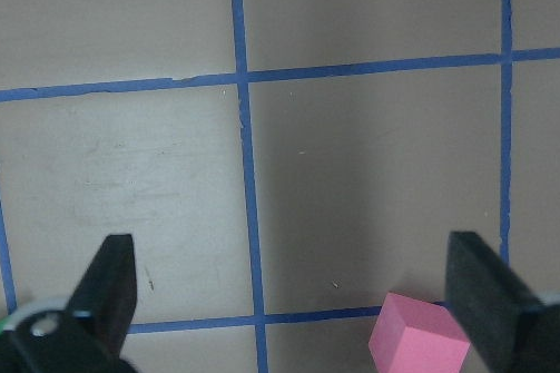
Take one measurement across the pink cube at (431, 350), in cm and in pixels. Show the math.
Real size ≈ 8.3 cm
Edge pixels: (372, 335), (464, 359)
Size in pixels = √((464 - 372)² + (359 - 335)²) = 95 px
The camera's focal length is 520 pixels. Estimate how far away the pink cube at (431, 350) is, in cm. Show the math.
Distance from the camera = focal length × real size / size in pixels = 520 × 8.3 / 95 = 45.4 cm
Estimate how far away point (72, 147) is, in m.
0.480
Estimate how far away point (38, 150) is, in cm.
48.1
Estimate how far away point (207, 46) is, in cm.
46.6
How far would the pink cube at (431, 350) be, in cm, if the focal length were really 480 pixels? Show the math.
Distance from the camera = focal length × real size / size in pixels = 480 × 8.3 / 95 = 41.9 cm
